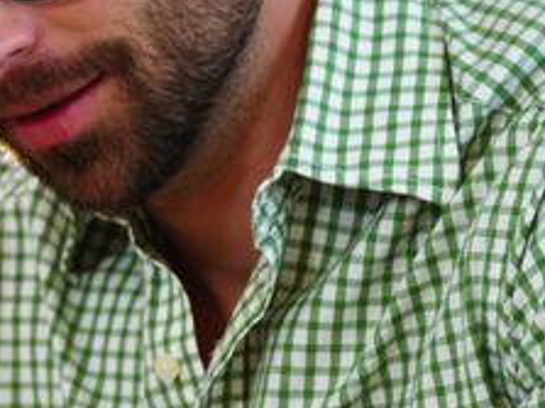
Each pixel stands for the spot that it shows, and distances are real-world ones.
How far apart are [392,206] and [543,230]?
0.14 metres

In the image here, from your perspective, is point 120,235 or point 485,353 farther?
point 120,235

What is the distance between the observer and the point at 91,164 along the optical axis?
4.54 feet

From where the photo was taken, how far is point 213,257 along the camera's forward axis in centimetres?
149

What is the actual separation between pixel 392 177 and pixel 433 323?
92 millimetres

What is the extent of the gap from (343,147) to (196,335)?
177 mm

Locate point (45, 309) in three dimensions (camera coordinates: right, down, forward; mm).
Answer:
(-157, 73, 1529)

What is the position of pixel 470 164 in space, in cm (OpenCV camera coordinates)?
(12, -2, 133)

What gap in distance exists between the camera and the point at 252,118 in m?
1.46

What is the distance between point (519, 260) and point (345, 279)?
0.47 ft

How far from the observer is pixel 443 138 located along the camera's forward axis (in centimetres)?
134

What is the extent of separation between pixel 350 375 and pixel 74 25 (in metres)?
0.27

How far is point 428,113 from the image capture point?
4.45ft

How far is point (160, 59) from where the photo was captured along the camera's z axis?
1.39 metres

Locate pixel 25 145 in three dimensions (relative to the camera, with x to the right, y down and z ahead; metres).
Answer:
(-0.16, -0.04, 1.40)

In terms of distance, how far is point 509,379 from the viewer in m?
1.26

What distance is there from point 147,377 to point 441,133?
26 centimetres

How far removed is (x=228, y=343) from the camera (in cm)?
136

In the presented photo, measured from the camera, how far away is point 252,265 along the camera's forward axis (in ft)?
4.84
